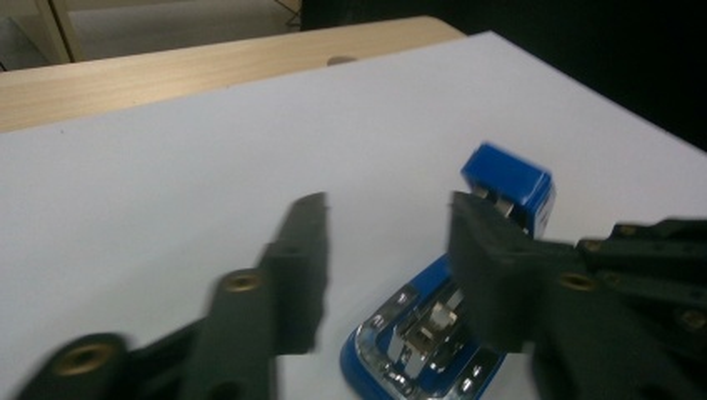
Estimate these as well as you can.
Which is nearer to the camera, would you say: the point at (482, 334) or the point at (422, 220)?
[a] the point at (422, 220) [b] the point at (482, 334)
b
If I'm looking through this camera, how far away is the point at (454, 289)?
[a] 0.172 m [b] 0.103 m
a
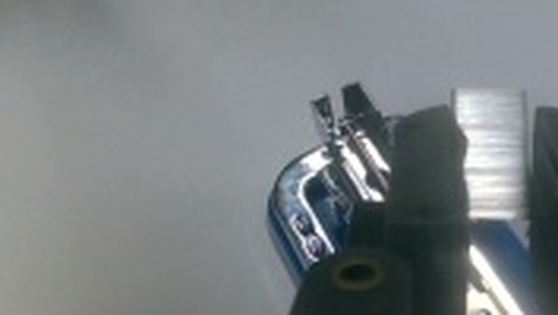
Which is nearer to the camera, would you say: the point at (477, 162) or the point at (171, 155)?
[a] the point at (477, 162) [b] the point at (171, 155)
a
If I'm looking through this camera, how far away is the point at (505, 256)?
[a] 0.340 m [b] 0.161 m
b
